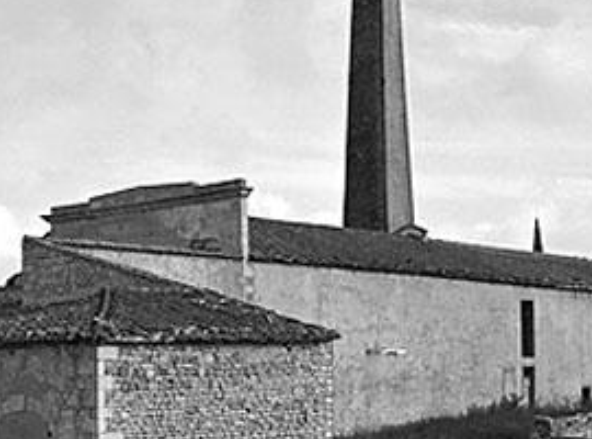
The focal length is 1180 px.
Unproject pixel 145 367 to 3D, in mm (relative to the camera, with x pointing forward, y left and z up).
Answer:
(14112, 1804, -1781)

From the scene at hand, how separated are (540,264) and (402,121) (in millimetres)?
8406

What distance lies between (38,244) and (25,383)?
6097 millimetres

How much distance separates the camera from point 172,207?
2263 centimetres

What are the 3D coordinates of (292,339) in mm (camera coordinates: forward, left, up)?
(16452, 45, -1657)

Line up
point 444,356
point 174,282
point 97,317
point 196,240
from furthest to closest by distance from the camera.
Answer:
point 444,356
point 196,240
point 174,282
point 97,317

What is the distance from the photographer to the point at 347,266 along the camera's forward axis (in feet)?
78.0

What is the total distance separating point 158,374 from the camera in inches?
563

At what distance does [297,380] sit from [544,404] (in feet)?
48.4

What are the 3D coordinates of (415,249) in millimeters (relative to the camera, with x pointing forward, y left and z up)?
(28636, -2795, -724)

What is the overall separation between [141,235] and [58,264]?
3823mm

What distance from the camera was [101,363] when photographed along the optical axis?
44.3 ft

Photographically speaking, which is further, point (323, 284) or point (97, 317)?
point (323, 284)

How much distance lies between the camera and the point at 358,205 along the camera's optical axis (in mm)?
39041

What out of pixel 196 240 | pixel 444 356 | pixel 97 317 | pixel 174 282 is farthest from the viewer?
pixel 444 356

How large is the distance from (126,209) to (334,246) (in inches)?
179

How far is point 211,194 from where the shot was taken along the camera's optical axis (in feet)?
72.0

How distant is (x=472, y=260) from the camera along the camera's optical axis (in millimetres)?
30053

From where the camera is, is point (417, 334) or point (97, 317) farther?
point (417, 334)

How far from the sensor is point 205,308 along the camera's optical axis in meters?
16.7

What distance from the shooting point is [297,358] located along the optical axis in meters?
16.7

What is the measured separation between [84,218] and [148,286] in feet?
22.6
